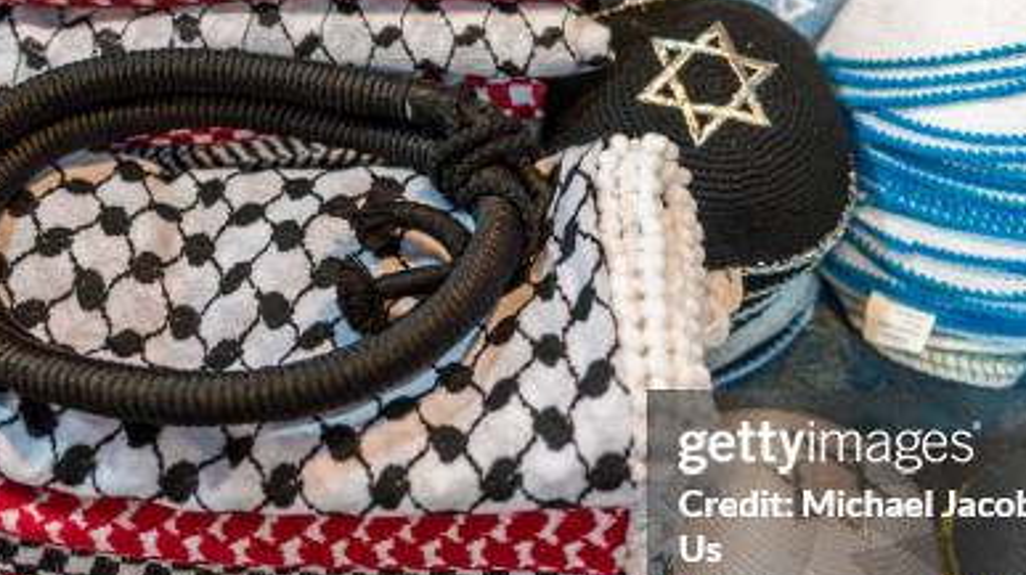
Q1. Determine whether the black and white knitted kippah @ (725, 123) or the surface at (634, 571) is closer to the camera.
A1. The surface at (634, 571), I think.

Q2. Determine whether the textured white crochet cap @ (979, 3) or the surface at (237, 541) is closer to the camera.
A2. The surface at (237, 541), I think.

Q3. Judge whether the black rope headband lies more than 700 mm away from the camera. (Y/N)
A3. Y.

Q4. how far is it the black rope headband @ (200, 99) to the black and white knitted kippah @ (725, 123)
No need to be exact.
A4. Just about 260 mm.

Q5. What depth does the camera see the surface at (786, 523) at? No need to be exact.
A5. Roughly 972 mm from the viewpoint.

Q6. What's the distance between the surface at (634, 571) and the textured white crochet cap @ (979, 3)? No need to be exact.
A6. approx 368 mm

